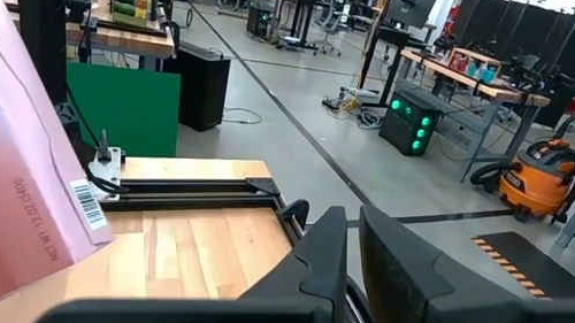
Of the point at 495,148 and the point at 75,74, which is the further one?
the point at 495,148

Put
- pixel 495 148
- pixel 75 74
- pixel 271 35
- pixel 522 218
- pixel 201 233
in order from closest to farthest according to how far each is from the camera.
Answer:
pixel 201 233 → pixel 75 74 → pixel 522 218 → pixel 495 148 → pixel 271 35

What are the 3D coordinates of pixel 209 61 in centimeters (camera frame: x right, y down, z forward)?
(-56.5, -73.5, 278.2)

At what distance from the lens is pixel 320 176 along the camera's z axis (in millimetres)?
2710

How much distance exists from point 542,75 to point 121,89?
308.9cm

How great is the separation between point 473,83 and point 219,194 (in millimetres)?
2867

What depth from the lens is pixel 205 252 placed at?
61.2 centimetres

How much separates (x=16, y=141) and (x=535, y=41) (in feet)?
15.29

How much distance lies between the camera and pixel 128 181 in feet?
2.34

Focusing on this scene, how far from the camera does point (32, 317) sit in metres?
0.46

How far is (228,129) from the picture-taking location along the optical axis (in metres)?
3.10

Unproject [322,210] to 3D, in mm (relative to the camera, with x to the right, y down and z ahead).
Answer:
(222, 308, 2317)

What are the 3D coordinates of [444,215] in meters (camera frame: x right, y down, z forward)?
(1.108, 0.381, 2.549)

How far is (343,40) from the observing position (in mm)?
6114

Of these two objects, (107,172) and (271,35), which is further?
(271,35)

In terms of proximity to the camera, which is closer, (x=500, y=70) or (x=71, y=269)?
(x=71, y=269)

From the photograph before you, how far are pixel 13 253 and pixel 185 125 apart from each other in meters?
2.87

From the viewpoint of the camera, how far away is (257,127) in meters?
3.29

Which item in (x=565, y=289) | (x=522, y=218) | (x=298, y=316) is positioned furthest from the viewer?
(x=522, y=218)

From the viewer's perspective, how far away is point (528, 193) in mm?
2663

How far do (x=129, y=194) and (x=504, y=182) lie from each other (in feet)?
9.56

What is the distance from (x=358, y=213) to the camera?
2.35 m

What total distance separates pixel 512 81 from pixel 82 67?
3125mm
